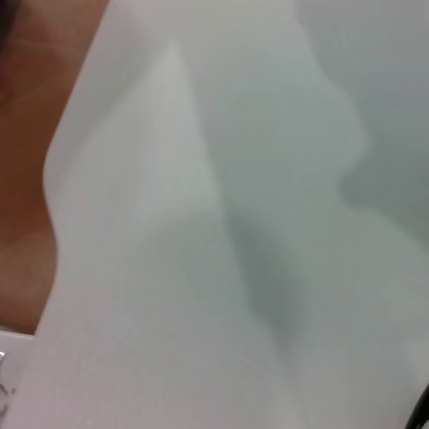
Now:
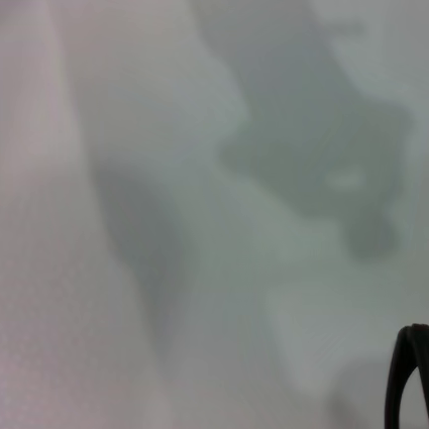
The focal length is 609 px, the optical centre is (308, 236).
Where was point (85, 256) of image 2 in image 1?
[216, 311]
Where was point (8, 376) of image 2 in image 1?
[151, 428]
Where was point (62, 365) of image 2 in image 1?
[198, 418]
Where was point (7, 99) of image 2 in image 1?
[144, 164]
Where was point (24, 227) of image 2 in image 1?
[162, 285]
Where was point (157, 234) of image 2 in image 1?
[282, 286]
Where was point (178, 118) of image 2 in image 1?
[297, 168]
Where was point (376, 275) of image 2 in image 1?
out of view
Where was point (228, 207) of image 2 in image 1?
[349, 255]
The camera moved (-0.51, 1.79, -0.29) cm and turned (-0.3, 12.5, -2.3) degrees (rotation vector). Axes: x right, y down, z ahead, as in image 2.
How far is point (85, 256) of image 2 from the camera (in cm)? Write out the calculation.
In image 1: (216, 311)
Lens distortion: small
Corrected for the turn = (216, 311) rotated by (0.3, -12.5, 2.3) degrees = (70, 305)
Disparity in y = 305 − 256 = 49 px
Pixels from centre = 305 − 236 = 69 px
Depth = (focal length × move down − pixels from centre × move ahead) ÷ disparity = (609 × 1.79 − 69 × (-0.29)) ÷ 49 = (1090.11 − (-20.01)) ÷ 49 = 1110.12 ÷ 49 = 22.7 cm
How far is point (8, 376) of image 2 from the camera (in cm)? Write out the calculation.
In image 1: (151, 428)
Lens distortion: small
Corrected for the turn = (151, 428) rotated by (0.3, -12.5, 2.3) degrees = (-10, 431)
Disparity in y = 431 − 376 = 55 px
Pixels from centre = 431 − 236 = 195 px
Depth = (focal length × move down − pixels from centre × move ahead) ÷ disparity = (609 × 1.79 − 195 × (-0.29)) ÷ 55 = (1090.11 − (-56.55)) ÷ 55 = 1146.66 ÷ 55 = 20.8 cm
